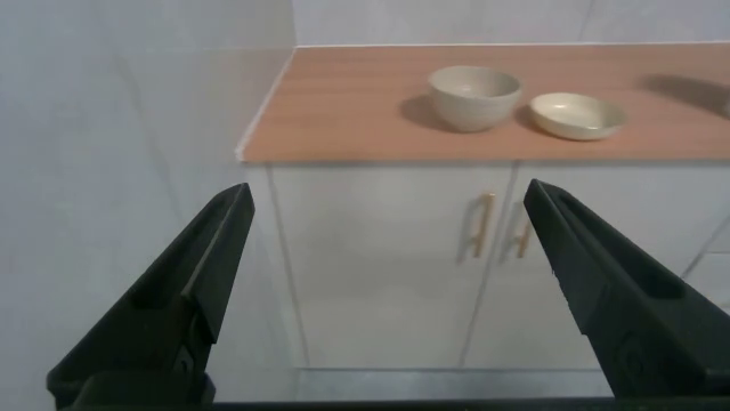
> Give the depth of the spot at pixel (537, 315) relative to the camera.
Around 84.5 centimeters.
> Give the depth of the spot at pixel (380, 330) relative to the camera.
Around 88.1 centimeters.
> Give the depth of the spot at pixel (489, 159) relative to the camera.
Around 55.6 centimeters.
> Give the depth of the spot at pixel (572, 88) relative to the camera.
Around 74.7 centimeters.
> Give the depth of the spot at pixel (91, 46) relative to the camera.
Around 27.6 centimeters.
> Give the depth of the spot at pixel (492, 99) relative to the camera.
Around 52.3 centimeters.
